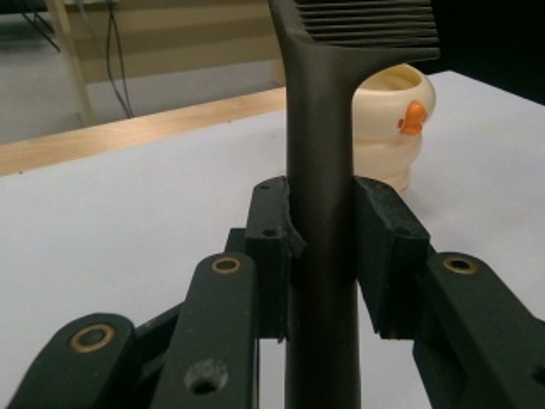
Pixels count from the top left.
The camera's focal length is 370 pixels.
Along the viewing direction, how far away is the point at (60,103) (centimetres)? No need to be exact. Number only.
202

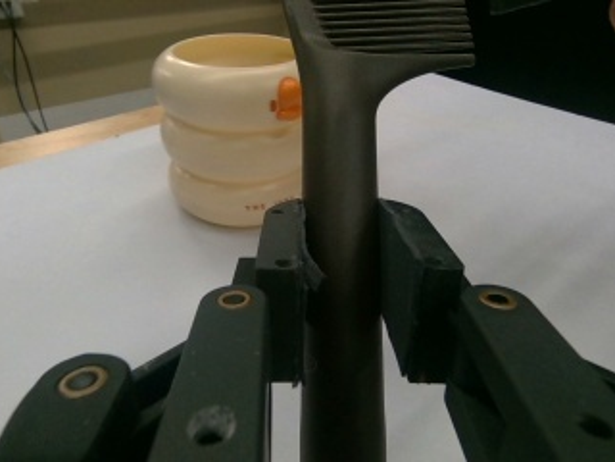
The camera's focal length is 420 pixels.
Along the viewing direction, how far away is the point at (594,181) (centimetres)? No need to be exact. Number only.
33

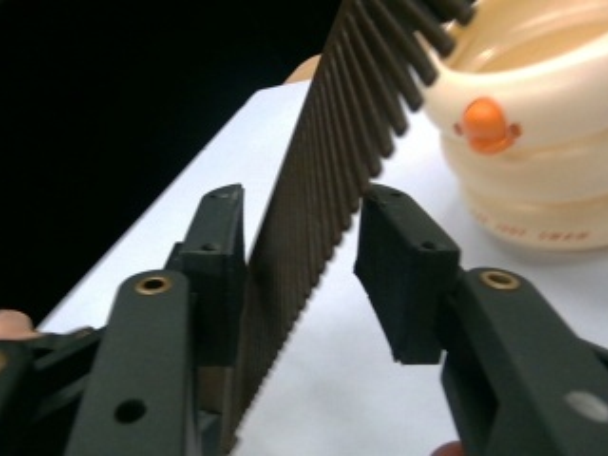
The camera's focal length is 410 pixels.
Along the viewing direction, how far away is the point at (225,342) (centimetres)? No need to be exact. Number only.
8

